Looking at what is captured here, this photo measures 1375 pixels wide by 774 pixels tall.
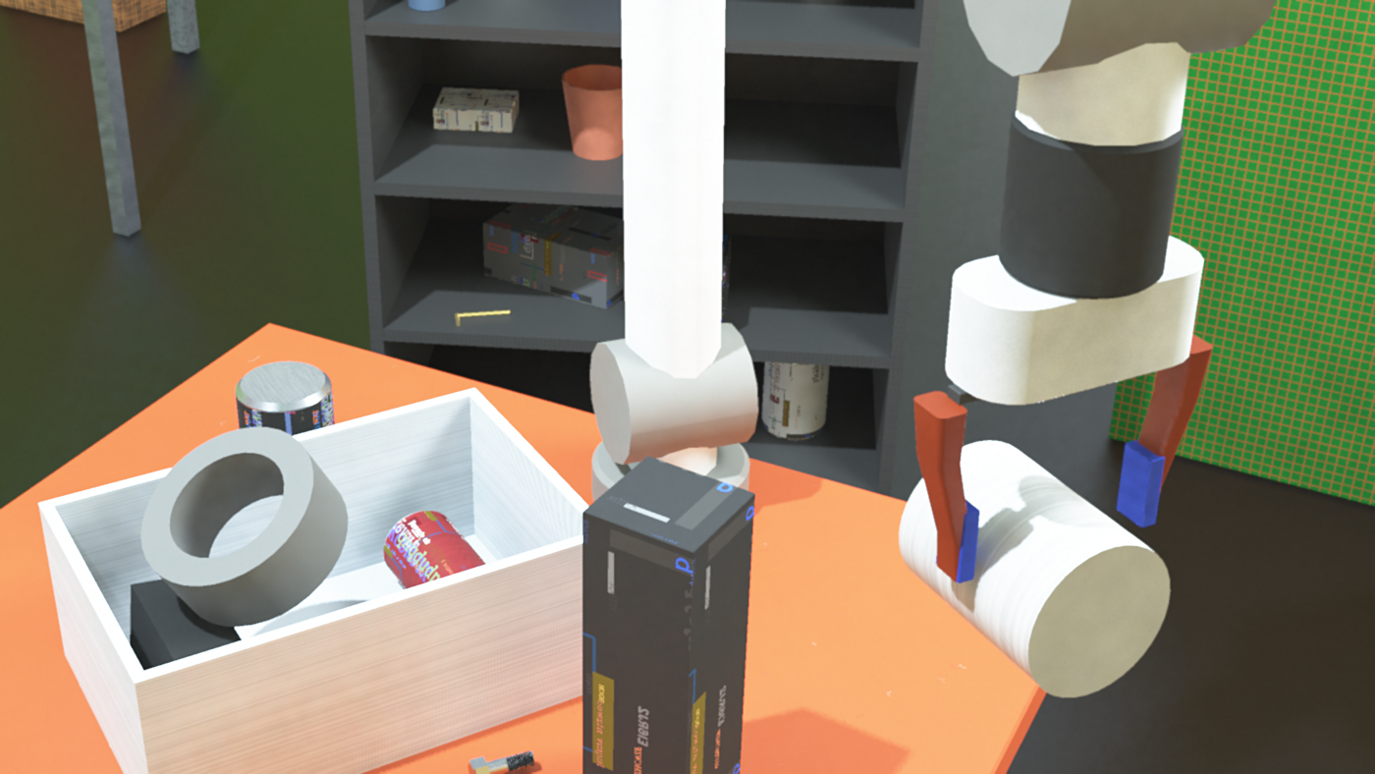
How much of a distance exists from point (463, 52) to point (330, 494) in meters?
1.219

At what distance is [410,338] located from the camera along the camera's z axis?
2154 mm

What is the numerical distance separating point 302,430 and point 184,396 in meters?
0.270

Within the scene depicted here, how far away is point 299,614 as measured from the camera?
129.2 centimetres

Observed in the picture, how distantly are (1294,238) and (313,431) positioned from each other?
5.194ft

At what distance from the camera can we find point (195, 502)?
3.876 ft

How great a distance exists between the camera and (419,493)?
1.335 metres

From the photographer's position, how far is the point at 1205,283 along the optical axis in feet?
8.319

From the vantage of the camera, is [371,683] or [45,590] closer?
[371,683]

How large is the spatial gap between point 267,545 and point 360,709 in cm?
11.4

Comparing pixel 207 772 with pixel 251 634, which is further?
pixel 251 634

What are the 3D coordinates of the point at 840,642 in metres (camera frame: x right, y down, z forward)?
(0.103, 0.173, 1.286)

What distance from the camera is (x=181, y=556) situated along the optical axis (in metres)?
1.135

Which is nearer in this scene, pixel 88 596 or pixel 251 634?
pixel 88 596

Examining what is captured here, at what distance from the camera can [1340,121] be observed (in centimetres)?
236.1

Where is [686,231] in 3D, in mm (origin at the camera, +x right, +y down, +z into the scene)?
(-1, -106, 1295)

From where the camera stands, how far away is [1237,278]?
98.94 inches

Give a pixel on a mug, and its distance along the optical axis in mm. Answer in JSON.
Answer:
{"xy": [1044, 574], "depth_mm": 846}
